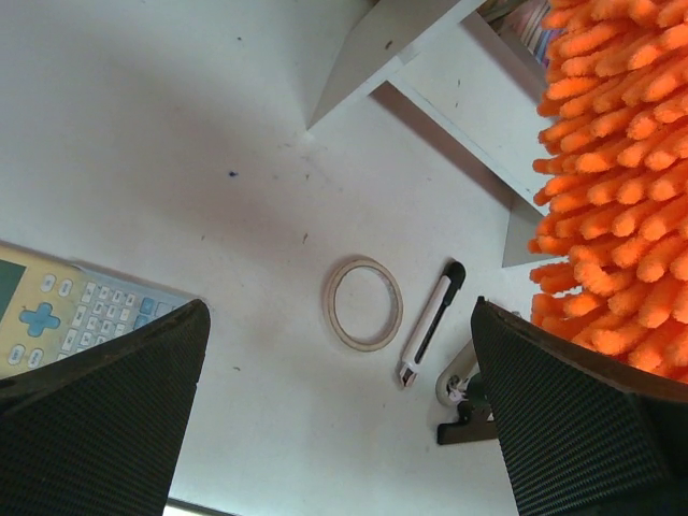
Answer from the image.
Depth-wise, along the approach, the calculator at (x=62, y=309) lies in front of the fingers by 7 centimeters.
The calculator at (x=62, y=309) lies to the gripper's left.
